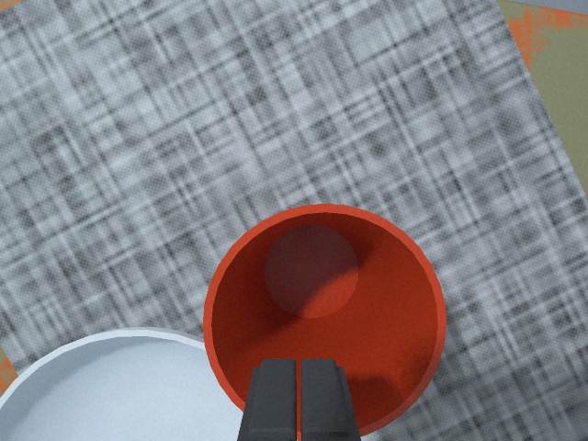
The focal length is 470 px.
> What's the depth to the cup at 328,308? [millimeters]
about 262 mm
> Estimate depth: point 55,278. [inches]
about 10 in
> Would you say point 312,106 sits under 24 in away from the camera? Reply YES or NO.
YES
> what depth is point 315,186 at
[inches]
about 10 in
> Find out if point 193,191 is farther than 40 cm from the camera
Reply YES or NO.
NO
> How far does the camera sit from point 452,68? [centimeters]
about 26 cm
